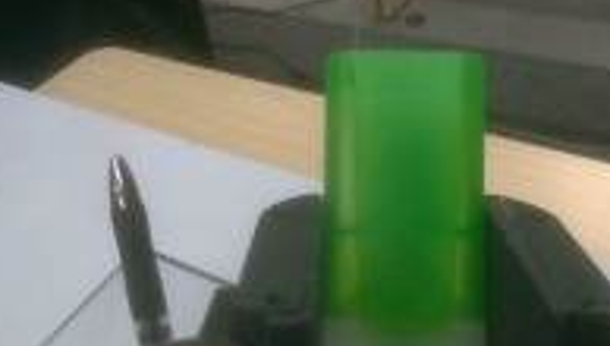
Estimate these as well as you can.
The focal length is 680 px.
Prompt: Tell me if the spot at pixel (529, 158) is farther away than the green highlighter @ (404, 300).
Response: Yes.

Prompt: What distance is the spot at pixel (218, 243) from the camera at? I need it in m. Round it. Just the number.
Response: 0.38

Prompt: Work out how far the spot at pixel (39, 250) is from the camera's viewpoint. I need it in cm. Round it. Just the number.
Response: 40

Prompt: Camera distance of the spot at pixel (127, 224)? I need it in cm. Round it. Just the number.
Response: 22

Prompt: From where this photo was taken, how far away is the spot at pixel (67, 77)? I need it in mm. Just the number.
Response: 582

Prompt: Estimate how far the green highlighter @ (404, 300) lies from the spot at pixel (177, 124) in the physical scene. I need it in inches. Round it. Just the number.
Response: 17

